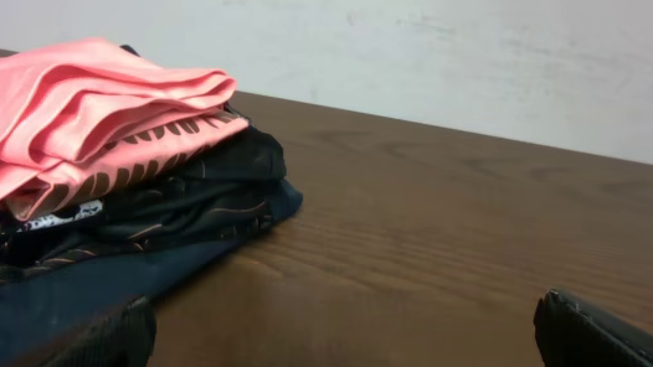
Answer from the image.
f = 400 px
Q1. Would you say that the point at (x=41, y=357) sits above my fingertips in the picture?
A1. No.

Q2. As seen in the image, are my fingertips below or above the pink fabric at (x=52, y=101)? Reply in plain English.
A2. In the image, the fingertips are below the pink fabric at (x=52, y=101).

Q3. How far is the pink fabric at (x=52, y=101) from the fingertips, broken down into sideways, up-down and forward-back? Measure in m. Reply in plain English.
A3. It's 0.148 m left, 0.015 m up and 0.124 m forward.

